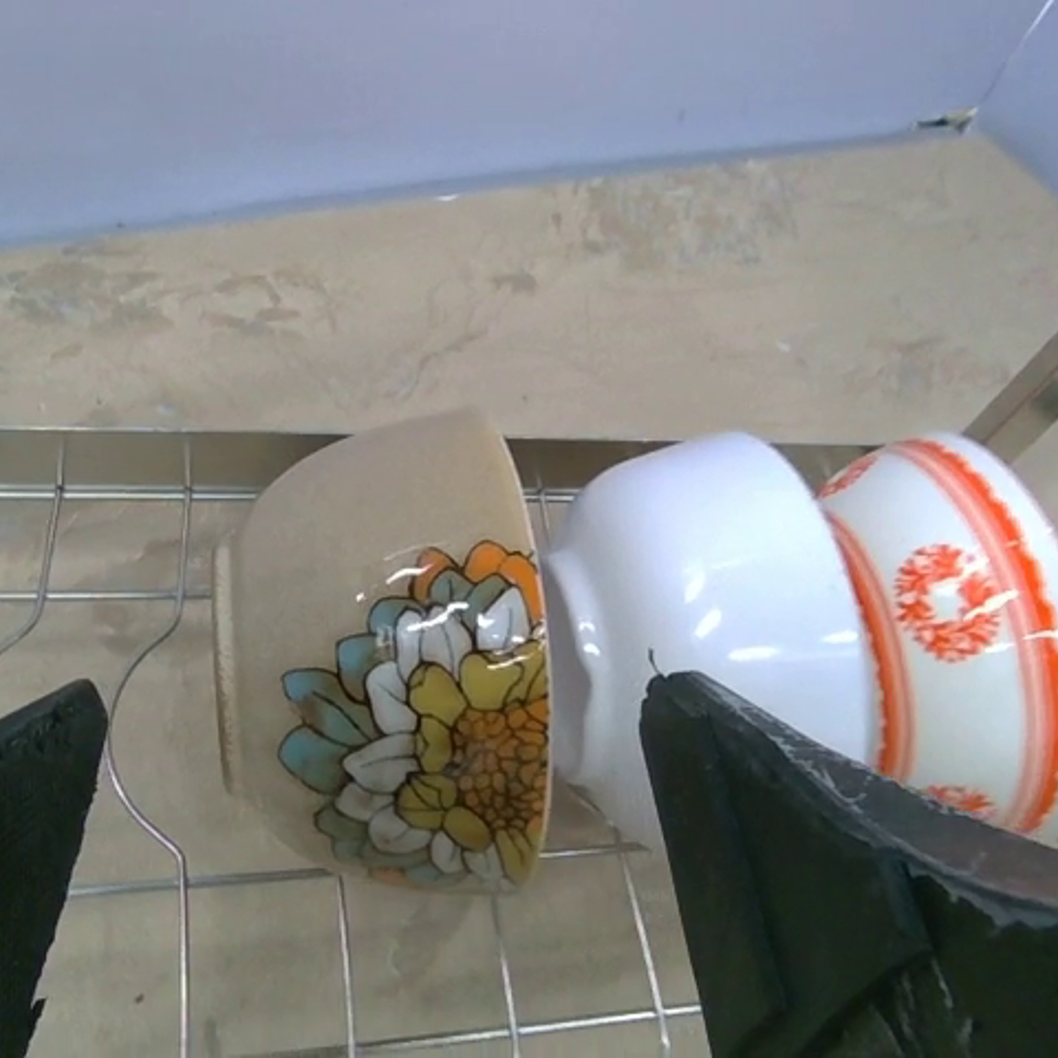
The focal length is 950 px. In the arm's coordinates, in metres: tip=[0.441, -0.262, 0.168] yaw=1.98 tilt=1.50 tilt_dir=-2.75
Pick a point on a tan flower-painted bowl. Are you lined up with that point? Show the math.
Tan flower-painted bowl: pixel (382, 673)
Spot straight below the gripper: (370, 773)
Offset right in the image: about 0.000 m
Offset up in the image: about 0.012 m
Image right, in the arm's axes = (cos(yaw), sin(yaw)) = (cos(1.98), sin(1.98)) = (-0.398, 0.917)
Image up, in the arm's axes = (-sin(yaw), cos(yaw)) = (-0.917, -0.398)
Move = offset right * image right + offset up * image up = 0.000 * (-0.398, 0.917) + 0.012 * (-0.917, -0.398) = (-0.011, -0.005) m
Target = tip + move = (0.441, -0.262) + (-0.011, -0.005) = (0.430, -0.267) m
Distance to move = sqrt((-0.011)^2 + (-0.005)^2) = 0.012 m
Lined up (within 0.02 m)? 0.012 < 0.02, so yes
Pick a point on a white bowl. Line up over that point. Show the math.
White bowl: pixel (695, 574)
Spot straight below the gripper: (370, 773)
Offset right in the image: about 0.067 m
Offset up in the image: about 0.047 m
Image right, in the arm's axes = (cos(yaw), sin(yaw)) = (cos(1.98), sin(1.98)) = (-0.398, 0.917)
Image up, in the arm's axes = (-sin(yaw), cos(yaw)) = (-0.917, -0.398)
Move = offset right * image right + offset up * image up = 0.067 * (-0.398, 0.917) + 0.047 * (-0.917, -0.398) = (-0.070, 0.043) m
Target = tip + move = (0.441, -0.262) + (-0.070, 0.043) = (0.371, -0.219) m
Distance to move = sqrt((-0.070)^2 + 0.043^2) = 0.082 m
Lined up already (within 0.02 m)? 0.082 >= 0.02, so no
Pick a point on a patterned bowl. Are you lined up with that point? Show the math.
Patterned bowl: pixel (959, 571)
Spot straight below the gripper: (370, 773)
Offset right in the image: about 0.133 m
Offset up in the image: about 0.056 m
Image right, in the arm's axes = (cos(yaw), sin(yaw)) = (cos(1.98), sin(1.98)) = (-0.398, 0.917)
Image up, in the arm's axes = (-sin(yaw), cos(yaw)) = (-0.917, -0.398)
Move = offset right * image right + offset up * image up = 0.133 * (-0.398, 0.917) + 0.056 * (-0.917, -0.398) = (-0.104, 0.100) m
Target = tip + move = (0.441, -0.262) + (-0.104, 0.100) = (0.337, -0.162) m
Distance to move = sqrt((-0.104)^2 + 0.100^2) = 0.144 m
Lined up (within 0.02 m)? 0.144 >= 0.02, so no
